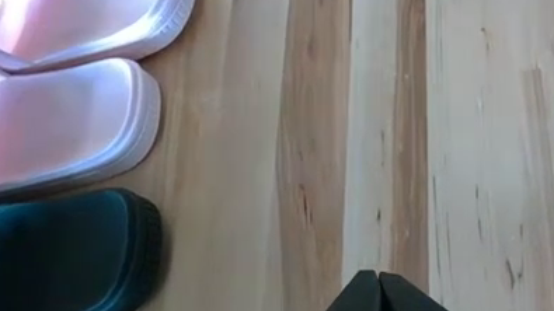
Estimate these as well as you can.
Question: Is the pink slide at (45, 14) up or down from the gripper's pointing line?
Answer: up

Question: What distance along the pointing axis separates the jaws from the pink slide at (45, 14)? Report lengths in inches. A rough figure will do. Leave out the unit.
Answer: 11

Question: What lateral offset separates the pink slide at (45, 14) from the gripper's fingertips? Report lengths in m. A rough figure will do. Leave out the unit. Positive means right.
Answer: -0.23

